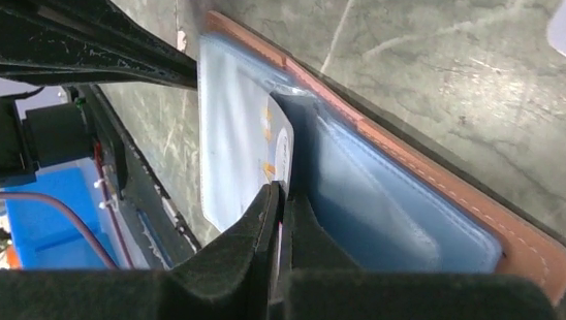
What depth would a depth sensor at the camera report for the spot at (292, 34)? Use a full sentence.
The distance between the camera and the spot at (292, 34) comes out to 14.3 centimeters.

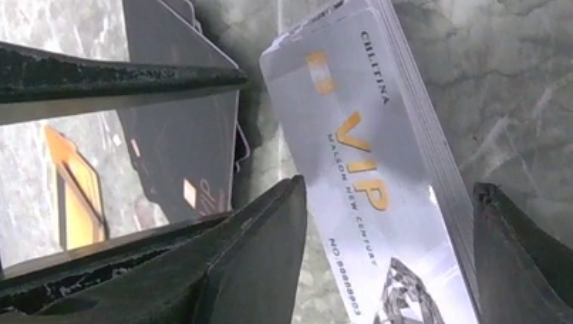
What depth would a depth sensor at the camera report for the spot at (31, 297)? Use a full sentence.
The distance between the camera and the spot at (31, 297) comes out to 14.6 centimeters.

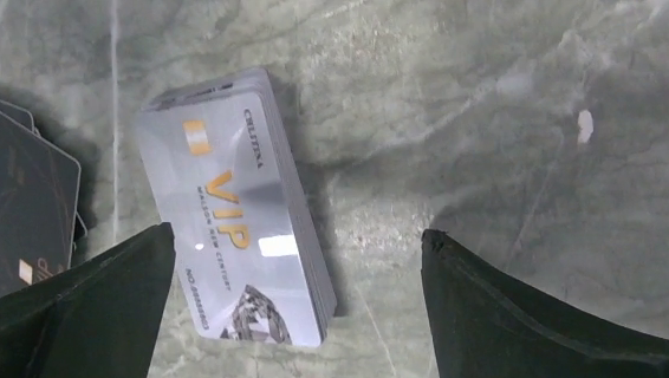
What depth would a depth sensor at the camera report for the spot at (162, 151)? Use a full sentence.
The distance between the camera and the spot at (162, 151) comes out to 17.0 centimeters.

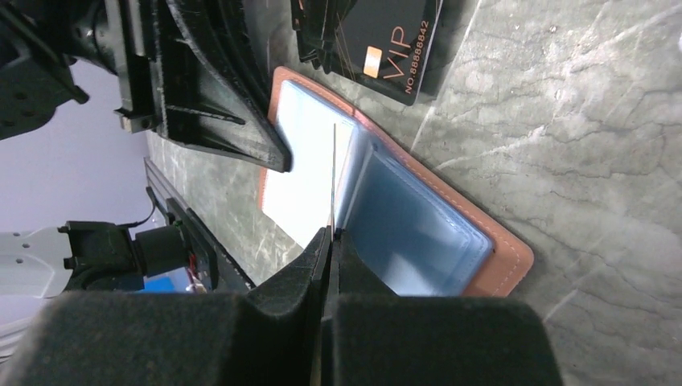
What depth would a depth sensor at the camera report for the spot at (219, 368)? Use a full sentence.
The distance between the camera and the spot at (219, 368) comes out to 3.0 centimeters.

